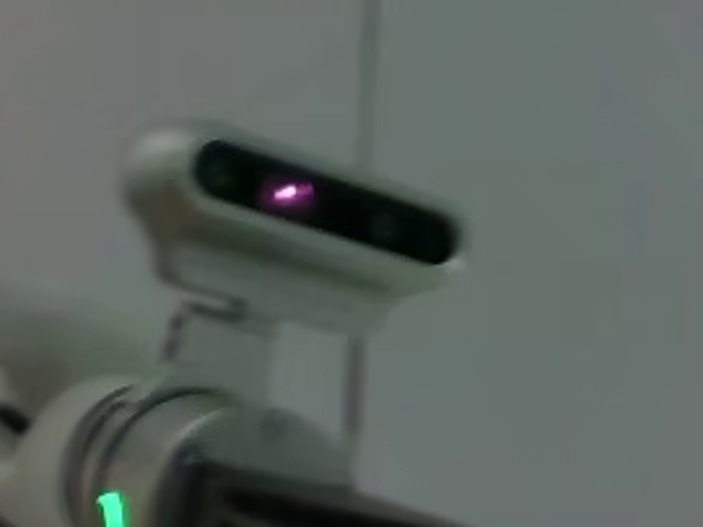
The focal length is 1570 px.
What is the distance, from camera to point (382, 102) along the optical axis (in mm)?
747

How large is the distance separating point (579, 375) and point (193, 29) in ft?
0.81

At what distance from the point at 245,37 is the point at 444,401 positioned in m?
0.20

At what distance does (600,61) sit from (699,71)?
0.05 m

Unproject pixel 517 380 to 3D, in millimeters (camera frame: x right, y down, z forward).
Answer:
(81, 57, 762)

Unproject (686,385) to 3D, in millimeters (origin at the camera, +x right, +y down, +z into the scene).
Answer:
(166, 61, 772)

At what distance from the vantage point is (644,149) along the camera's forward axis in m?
0.76

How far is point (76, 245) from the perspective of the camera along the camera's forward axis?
0.73 meters

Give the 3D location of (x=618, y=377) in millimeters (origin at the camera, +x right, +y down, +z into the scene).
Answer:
(132, 56, 767)

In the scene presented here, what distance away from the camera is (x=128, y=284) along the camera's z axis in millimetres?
737

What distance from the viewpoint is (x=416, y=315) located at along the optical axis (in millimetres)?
754

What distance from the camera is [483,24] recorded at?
0.75 m

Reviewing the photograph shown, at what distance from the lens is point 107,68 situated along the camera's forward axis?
0.73 meters

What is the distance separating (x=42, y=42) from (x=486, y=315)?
0.24 metres

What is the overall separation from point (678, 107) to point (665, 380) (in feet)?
0.44

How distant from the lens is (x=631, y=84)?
0.76 metres

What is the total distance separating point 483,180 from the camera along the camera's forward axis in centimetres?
75.4

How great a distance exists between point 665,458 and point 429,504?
0.12 m
